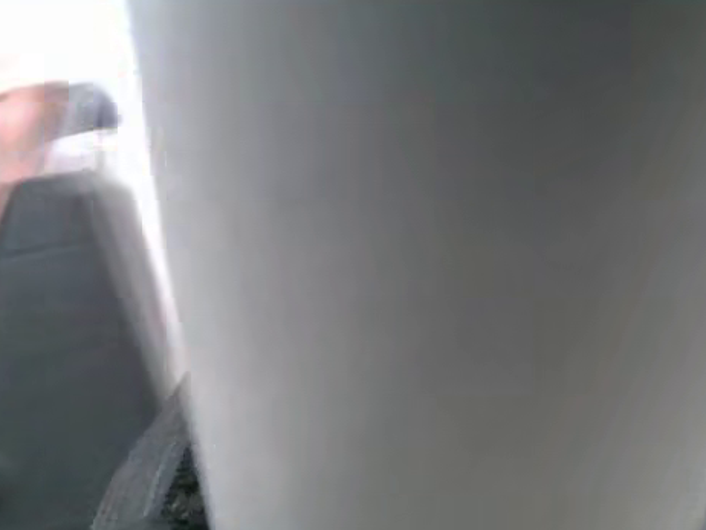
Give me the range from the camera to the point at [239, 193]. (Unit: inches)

Around 2.0 in.

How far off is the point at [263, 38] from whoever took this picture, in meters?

Roughly 0.044 m from the viewpoint.

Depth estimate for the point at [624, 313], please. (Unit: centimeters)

It's 4.7 cm away.

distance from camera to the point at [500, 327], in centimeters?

Its depth is about 4.7 cm.

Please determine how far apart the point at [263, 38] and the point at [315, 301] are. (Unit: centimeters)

Best guess: 2.0 cm.

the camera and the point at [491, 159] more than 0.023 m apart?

yes

